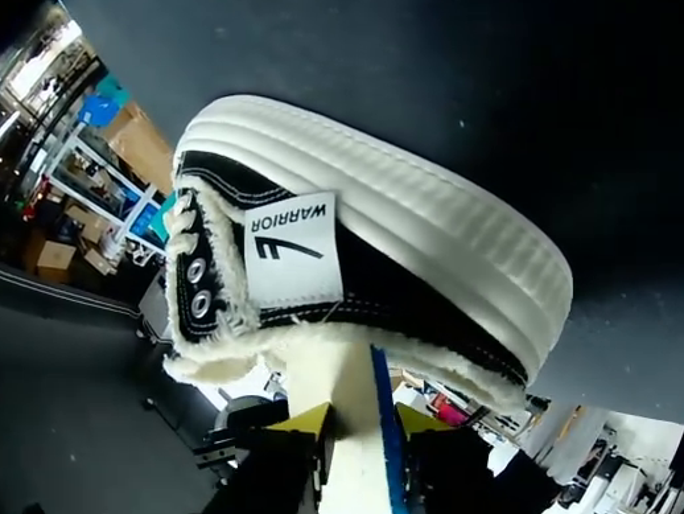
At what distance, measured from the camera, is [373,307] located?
7.8 cm

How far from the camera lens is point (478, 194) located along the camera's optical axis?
78 millimetres

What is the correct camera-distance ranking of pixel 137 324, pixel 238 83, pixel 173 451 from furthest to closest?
pixel 137 324 → pixel 173 451 → pixel 238 83

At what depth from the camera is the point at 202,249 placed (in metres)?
0.11

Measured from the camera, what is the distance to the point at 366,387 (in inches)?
3.48

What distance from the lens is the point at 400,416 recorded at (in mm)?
81

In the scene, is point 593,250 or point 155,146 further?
point 155,146

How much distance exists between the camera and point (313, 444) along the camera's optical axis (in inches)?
2.54

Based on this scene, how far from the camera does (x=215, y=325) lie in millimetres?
90

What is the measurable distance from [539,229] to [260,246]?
0.09 metres

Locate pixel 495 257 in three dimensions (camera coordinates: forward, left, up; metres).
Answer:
(0.071, -0.044, 0.001)

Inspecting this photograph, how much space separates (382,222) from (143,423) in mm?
3742

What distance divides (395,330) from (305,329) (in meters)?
0.03

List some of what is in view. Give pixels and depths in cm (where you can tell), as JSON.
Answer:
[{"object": "insole", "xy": [361, 490]}, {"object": "shoe", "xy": [367, 264], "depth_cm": 8.2}]

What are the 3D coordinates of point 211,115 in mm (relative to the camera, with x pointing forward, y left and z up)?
(129, 73, 81)

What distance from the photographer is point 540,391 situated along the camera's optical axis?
17.2 centimetres

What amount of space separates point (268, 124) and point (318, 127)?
0.079 ft

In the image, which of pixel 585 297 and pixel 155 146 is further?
pixel 155 146
